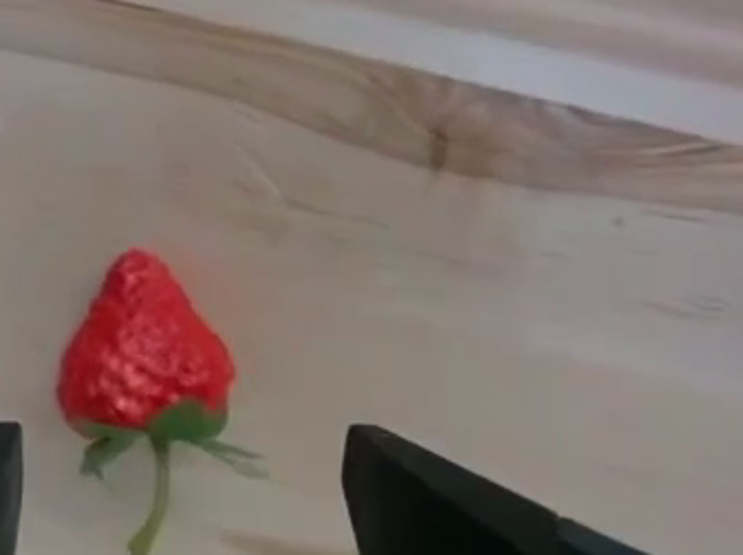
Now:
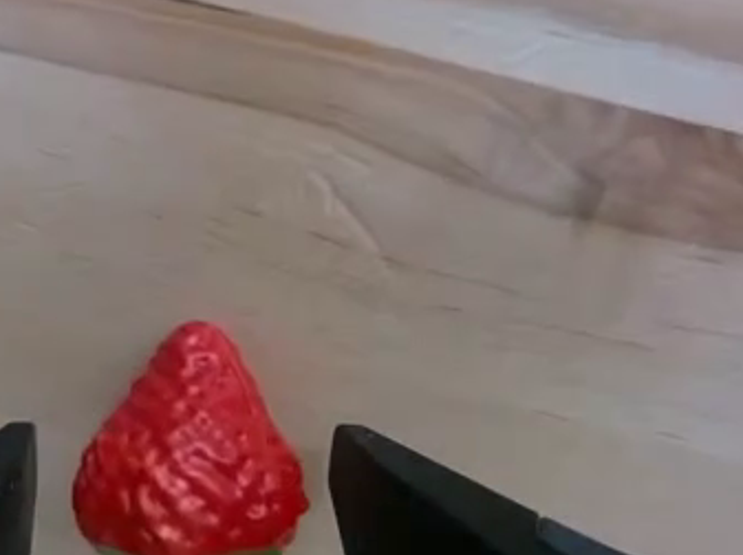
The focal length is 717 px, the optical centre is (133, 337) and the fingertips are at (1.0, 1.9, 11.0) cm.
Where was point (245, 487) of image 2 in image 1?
[178, 363]
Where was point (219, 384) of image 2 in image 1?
[152, 292]
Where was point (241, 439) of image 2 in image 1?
[172, 329]
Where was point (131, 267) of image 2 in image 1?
[88, 212]
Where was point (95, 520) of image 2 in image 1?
[72, 405]
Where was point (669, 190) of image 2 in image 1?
[497, 144]
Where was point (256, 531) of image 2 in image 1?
[189, 394]
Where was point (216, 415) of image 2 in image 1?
[152, 314]
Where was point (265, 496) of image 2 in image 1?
[195, 368]
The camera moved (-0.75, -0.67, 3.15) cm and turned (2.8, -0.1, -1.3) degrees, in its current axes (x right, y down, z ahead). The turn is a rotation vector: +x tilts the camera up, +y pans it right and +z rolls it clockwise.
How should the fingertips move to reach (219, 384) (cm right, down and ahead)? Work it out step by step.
Same point in image 1: (152, 292)
Lens distortion: small
With the camera's turn undone = (152, 292) rotated by (-2.8, 0.1, 1.3) degrees = (154, 328)
Parallax in x = 154 − 219 = -65 px
Pixels from centre = 154 − 133 = 21 px
Depth = (focal length × move right − pixels from centre × move ahead) ÷ parallax = (717 × (-0.75) − 21 × 3.15) ÷ (-65) = (-537.75 − 66.15) ÷ (-65) = -603.9 ÷ (-65) = 9.3 cm
Right of the camera = (x − centre x) × depth ÷ focal length = (219 − 133) × 9.3 ÷ 717 = 1.1 cm
Down from the camera = (y − centre y) × depth ÷ focal length = (384 − 337) × 9.3 ÷ 717 = 0.6 cm
From the fingertips = (right, down, depth) − fingertips = (1.1, 0.6, 9.3) − (1.0, 1.9, 11.0) = (0.1, -1.3, -1.7) cm
Would the fingertips close on that exact spot? maybe
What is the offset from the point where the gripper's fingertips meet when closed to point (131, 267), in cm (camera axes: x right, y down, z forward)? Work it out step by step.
Same point in image 1: (88, 212)
Lens distortion: small
With the camera's turn undone = (88, 212) rotated by (-2.8, 0.1, 1.3) degrees = (92, 247)
Parallax in x = 92 − 131 = -39 px
Pixels from centre = 92 − 133 = -41 px
Depth = (focal length × move right − pixels from centre × move ahead) ÷ parallax = (717 × (-0.75) − (-41) × 3.15) ÷ (-39) = (-537.75 − (-129.15)) ÷ (-39) = -408.6 ÷ (-39) = 10.5 cm
Right of the camera = (x − centre x) × depth ÷ focal length = (131 − 133) × 10.5 ÷ 717 = 0.0 cm
Down from the camera = (y − centre y) × depth ÷ focal length = (267 − 337) × 10.5 ÷ 717 = -1.0 cm
From the fingertips = (right, down, depth) − fingertips = (0.0, -1.0, 10.5) − (1.0, 1.9, 11.0) = (-1.0, -2.9, -0.5) cm
Would the fingertips close on that exact spot? no
